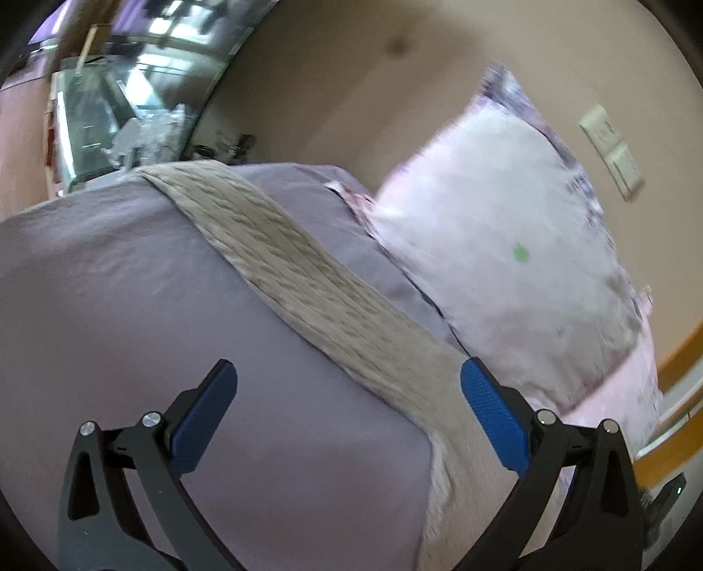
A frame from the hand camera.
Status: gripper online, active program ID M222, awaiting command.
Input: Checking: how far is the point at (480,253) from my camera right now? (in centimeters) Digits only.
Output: 27.0
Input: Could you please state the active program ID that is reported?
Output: The active program ID is M222.
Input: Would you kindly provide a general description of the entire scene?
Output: The photo shows an indoor setting in which a long, beige, cable-patterned textile lies across a greyish-purple fabric surface. Pale cushioning with pink and patterned areas rests against a beige wall bearing light-coloured switch plates, and a glass structure stands in the background. A dark two-fingered gripper with blue pads is open in the foreground.
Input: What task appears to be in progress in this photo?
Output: The open gripper appears to be approaching a long piece of fabric, possibly in order to grasp or arrange it.
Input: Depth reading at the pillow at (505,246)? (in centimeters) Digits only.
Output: 26.1
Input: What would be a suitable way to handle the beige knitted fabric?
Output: Pinch a fold gently, without snagging.
